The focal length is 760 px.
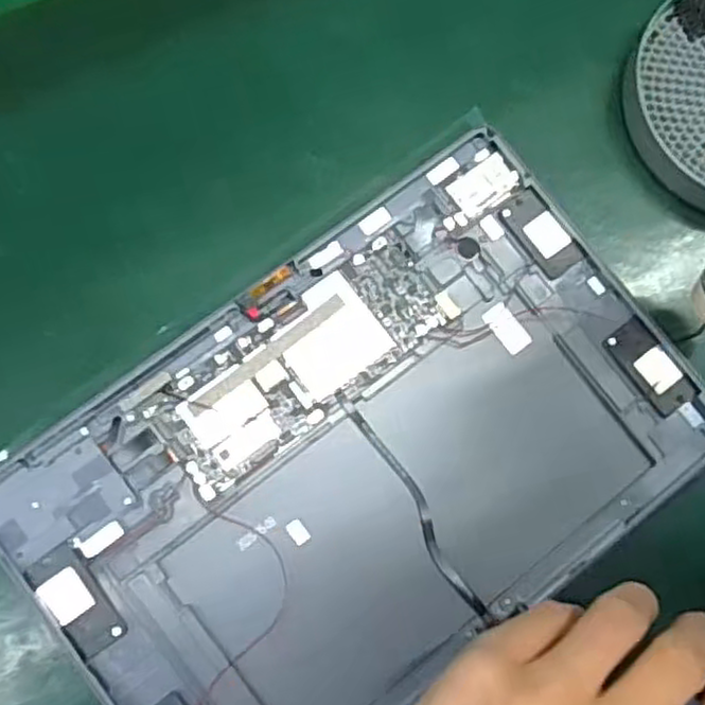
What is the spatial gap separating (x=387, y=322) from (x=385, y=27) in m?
0.14

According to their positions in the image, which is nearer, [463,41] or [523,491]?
[523,491]

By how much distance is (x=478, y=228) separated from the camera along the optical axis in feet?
1.04

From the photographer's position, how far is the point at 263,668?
0.919 ft

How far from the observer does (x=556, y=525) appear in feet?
0.97

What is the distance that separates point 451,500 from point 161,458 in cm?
11.2

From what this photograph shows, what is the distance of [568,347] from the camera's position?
0.31m

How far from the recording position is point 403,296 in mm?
309

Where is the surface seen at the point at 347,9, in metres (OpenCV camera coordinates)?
(-0.002, -0.155, 0.351)

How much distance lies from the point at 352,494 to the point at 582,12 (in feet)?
0.84

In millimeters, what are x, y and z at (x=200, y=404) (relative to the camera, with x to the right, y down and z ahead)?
(-58, 20, 294)

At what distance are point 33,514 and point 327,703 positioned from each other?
129 mm

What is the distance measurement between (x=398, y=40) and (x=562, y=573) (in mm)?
242

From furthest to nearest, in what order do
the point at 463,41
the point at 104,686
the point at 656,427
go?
the point at 463,41 → the point at 656,427 → the point at 104,686

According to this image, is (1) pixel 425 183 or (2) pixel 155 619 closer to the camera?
(2) pixel 155 619

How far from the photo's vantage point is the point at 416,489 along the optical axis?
0.30m

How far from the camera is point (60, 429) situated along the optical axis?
0.29 metres

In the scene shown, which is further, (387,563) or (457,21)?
(457,21)

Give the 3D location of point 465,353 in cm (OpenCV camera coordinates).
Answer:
(4.6, 0.1, 30.8)

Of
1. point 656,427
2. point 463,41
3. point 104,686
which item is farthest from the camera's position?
point 463,41

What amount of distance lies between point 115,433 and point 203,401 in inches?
1.37

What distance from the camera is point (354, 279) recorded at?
0.31 meters

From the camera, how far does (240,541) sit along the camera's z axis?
287mm
